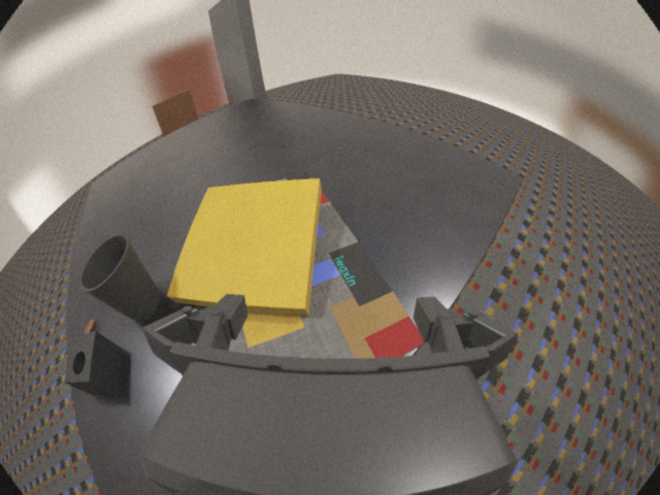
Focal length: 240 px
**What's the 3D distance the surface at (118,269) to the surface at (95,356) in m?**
0.11

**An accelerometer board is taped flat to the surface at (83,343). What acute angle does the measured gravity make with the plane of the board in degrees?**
90

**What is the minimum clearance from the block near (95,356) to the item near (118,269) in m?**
0.04

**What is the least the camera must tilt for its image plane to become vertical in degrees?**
48

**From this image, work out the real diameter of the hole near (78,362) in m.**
0.03

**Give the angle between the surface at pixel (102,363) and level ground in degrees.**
90

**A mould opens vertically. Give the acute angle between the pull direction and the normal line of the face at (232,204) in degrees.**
11

